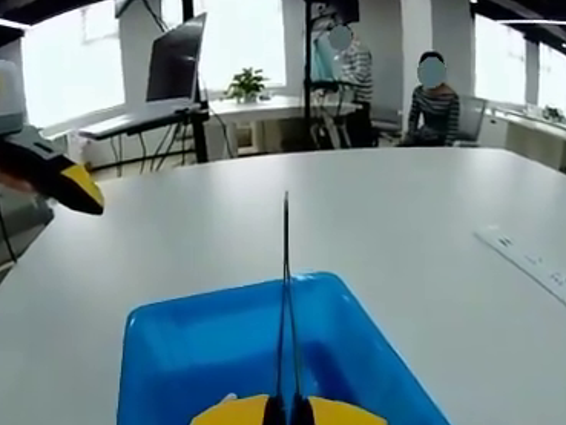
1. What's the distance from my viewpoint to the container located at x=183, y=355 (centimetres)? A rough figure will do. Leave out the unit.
17
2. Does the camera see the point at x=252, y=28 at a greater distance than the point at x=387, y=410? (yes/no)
yes
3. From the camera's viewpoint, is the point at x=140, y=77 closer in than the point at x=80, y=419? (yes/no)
no
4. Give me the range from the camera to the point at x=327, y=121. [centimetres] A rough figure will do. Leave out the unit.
220
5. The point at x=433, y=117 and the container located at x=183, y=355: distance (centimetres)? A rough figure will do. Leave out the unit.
227
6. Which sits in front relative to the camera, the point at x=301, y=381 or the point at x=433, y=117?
point at x=301, y=381
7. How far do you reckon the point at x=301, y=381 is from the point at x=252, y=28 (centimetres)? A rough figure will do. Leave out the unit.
446
